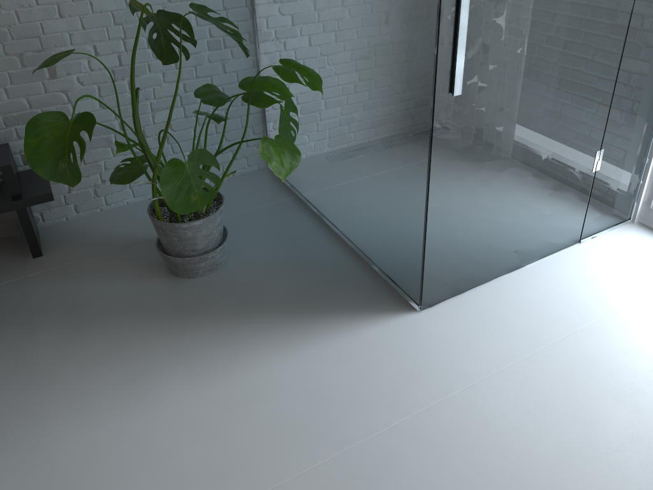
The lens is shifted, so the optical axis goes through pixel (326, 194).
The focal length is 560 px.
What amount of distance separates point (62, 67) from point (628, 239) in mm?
2557

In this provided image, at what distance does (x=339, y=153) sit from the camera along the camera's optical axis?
2.33 metres

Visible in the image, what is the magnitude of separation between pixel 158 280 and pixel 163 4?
1225mm

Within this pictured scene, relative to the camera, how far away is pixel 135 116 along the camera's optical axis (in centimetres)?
206

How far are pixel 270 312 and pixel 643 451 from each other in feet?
4.09

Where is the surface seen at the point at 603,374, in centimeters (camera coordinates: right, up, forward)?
(88, -57, 180)

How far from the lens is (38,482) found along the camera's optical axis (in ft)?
5.05

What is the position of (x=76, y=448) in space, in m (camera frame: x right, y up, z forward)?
(-0.72, -0.73, 1.63)

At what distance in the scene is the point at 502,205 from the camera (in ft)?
6.72

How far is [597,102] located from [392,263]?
3.15ft

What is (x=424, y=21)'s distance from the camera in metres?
1.62

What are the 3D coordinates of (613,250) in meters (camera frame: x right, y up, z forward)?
(1.21, -0.23, 2.37)

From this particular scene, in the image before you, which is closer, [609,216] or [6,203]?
[6,203]

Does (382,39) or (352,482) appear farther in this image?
(382,39)

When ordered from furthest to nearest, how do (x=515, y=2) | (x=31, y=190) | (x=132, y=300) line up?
(x=31, y=190) → (x=132, y=300) → (x=515, y=2)

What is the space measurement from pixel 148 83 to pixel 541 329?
1988 millimetres

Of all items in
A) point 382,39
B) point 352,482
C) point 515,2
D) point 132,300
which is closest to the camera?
point 352,482

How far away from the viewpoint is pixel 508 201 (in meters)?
2.05

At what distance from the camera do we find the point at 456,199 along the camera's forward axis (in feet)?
6.26

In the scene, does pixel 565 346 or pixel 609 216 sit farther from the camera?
pixel 609 216

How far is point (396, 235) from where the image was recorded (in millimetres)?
2088

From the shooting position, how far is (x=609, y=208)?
2.42m

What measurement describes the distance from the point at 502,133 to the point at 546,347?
2.42 ft
